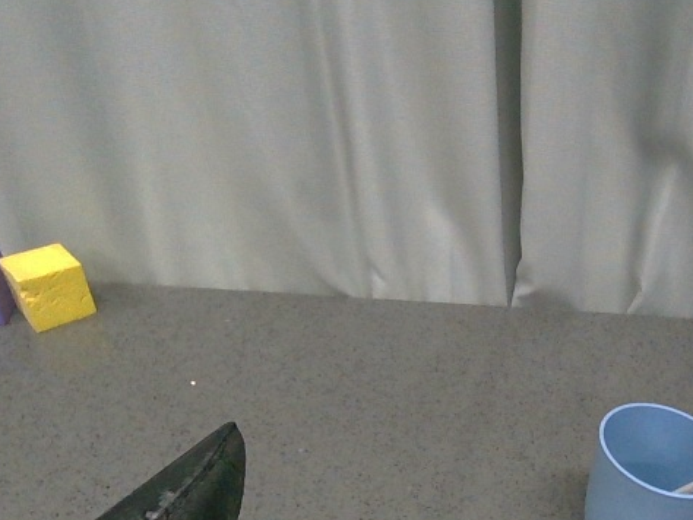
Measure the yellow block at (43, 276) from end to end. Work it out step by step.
Physical size ≈ 8.0 cm
Opposite edges: (35, 250), (59, 324)
Size in pixels = sqrt((59 - 35)^2 + (324 - 250)^2) = 78 px
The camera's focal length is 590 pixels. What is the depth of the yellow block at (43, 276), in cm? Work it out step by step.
Depth = focal length * physical size / size in pixels = 590 * 8.0 / 78 = 60.5 cm
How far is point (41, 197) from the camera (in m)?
0.61
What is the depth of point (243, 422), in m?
0.50
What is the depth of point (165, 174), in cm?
60.5
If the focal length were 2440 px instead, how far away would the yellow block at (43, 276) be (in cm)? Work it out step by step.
Depth = focal length * physical size / size in pixels = 2440 * 8.0 / 78 = 250.3 cm
